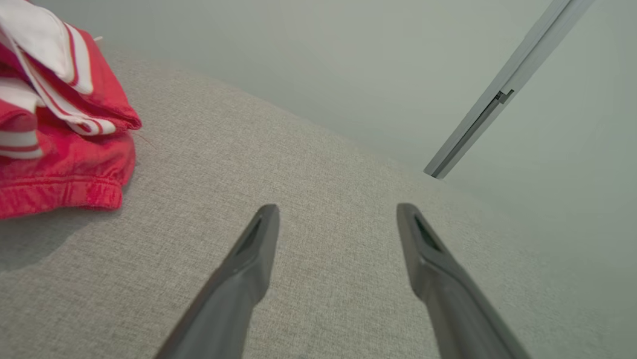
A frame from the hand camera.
<question>From the camera, how far is the garment @ (31,117)? (Unit: centimeters)</question>
<answer>13.1 cm</answer>
<question>From the camera, how far is the point at (373,51)? (Unit: centimeters)</question>
<answer>60.7 cm</answer>
<question>From the camera, how far is the point at (383,276)? (Unit: centimeters)</question>
<answer>23.2 cm</answer>
<question>From the camera, how far is the point at (457,306)? (Unit: centimeters)</question>
<answer>6.2 cm</answer>
<question>From the camera, how far is the point at (430,198)? (Unit: centimeters)</question>
<answer>37.2 cm</answer>
<question>From the camera, how far is the point at (503,141)? (Unit: centimeters)</question>
<answer>68.6 cm</answer>
<question>Do you think the point at (157,215) or the point at (593,26) is closer to the camera?</question>
<answer>the point at (157,215)</answer>
